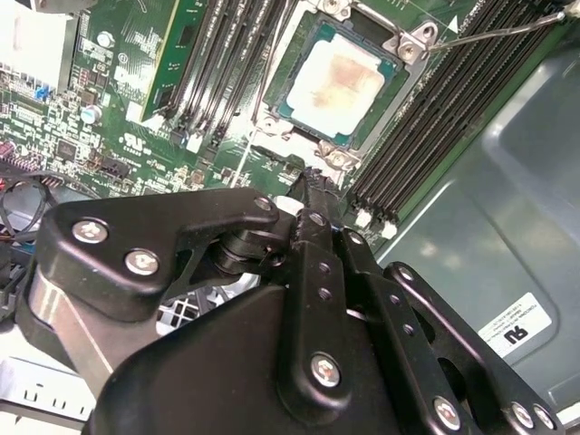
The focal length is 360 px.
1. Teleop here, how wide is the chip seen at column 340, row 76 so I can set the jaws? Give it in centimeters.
4.6 cm.
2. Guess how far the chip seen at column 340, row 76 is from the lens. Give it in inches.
7.5 in.
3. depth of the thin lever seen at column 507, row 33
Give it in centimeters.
17.8 cm.
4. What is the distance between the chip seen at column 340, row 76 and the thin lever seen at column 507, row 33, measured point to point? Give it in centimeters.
8.5 cm.
